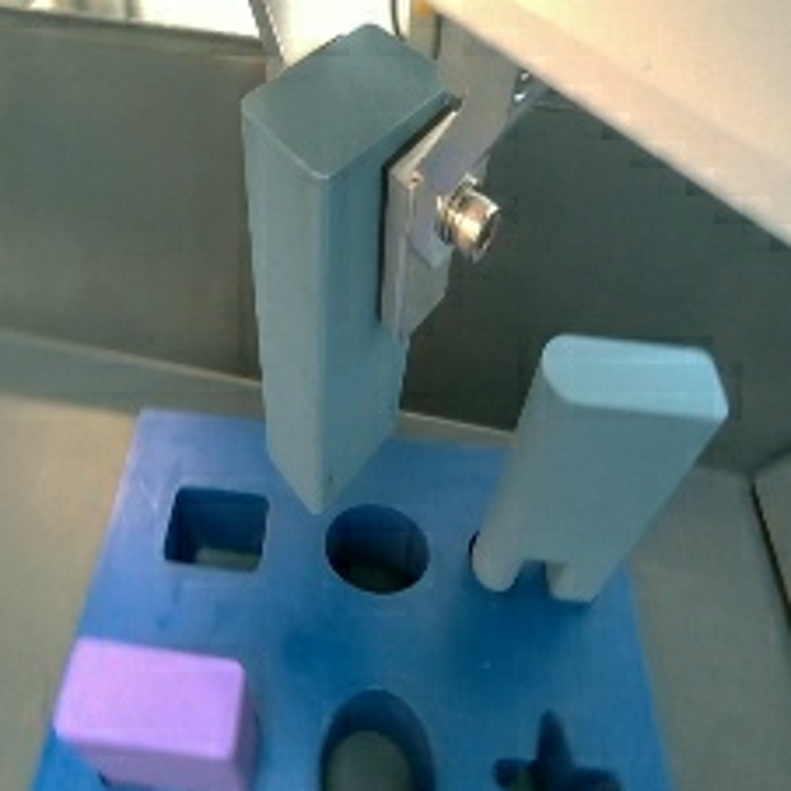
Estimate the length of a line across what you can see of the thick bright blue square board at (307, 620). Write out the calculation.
Physical size: about 22.7 cm
Opposite edges: (89, 596), (642, 658)
Size in the image = sqrt((642 - 89)^2 + (658 - 596)^2) = 556 px
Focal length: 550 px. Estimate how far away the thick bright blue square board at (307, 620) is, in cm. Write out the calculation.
Distance = focal length * physical size / size in the image = 550 * 22.7 / 556 = 22.5 cm
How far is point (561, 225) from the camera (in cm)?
27.1
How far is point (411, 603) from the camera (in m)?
0.228
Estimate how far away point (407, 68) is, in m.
0.126
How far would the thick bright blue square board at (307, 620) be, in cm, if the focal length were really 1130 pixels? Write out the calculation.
Distance = focal length * physical size / size in the image = 1130 * 22.7 / 556 = 46.1 cm
